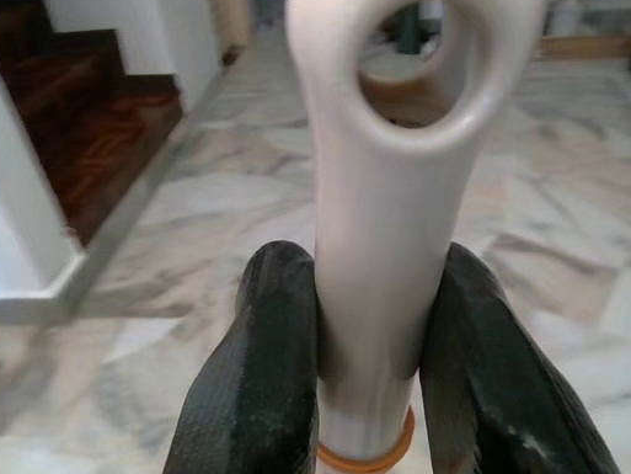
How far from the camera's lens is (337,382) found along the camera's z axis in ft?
0.29

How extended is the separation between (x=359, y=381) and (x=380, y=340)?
1.1 cm

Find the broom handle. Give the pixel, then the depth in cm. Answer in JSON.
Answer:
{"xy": [395, 197], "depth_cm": 6.4}

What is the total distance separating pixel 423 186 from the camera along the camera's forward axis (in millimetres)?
63

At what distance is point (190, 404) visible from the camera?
0.07 m

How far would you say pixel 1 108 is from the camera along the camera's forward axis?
0.97 meters

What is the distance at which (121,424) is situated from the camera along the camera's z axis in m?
0.93

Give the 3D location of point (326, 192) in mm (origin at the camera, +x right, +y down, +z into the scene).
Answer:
(1, -6, 68)

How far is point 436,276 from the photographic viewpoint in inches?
3.05

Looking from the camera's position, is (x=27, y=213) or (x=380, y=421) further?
(x=27, y=213)

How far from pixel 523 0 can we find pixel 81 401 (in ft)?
3.54

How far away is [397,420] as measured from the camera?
10.1 cm

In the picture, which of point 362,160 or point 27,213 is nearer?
point 362,160

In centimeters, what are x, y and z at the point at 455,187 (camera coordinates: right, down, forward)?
(1.9, -0.7, 6.7)

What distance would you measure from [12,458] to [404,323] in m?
1.05

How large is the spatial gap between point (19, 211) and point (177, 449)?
1.10m

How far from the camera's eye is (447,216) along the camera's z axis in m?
0.07

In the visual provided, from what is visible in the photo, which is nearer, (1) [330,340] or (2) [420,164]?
(2) [420,164]
